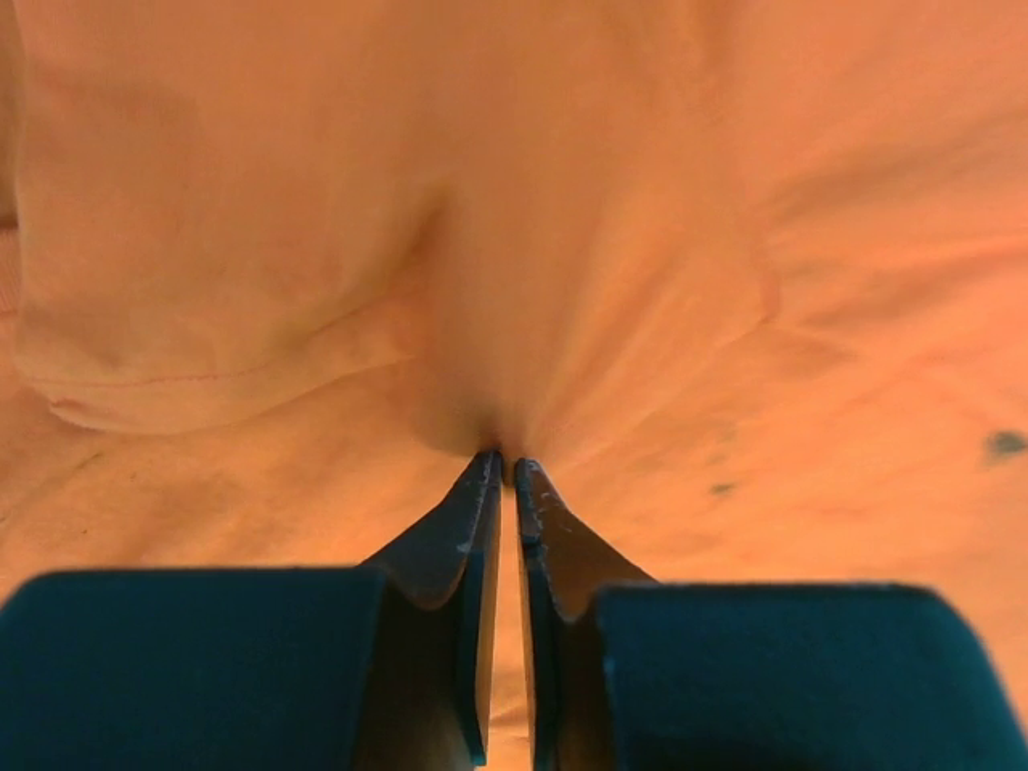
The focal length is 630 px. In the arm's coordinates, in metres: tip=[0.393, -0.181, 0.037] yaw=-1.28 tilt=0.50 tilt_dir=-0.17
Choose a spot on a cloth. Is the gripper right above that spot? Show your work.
Cloth: at (691, 252)
Where the gripper would land: (489, 429)
Error right in the image ≈ 0.054 m
Error up in the image ≈ 0.047 m
Image right, in the arm's axes = (cos(yaw), sin(yaw)) = (cos(-1.28), sin(-1.28)) = (0.287, -0.958)
Image up, in the arm's axes = (-sin(yaw), cos(yaw)) = (0.958, 0.287)
Move = error right × image right + error up × image up = 0.054 × (0.287, -0.958) + 0.047 × (0.958, 0.287) = (0.061, -0.038) m
Target = tip + move = (0.393, -0.181) + (0.061, -0.038) = (0.454, -0.219) m
Distance to move = √(0.061² + (-0.038)²) = 0.072 m
Lined up (within 0.02 m)? 0.072 ≥ 0.02, so no
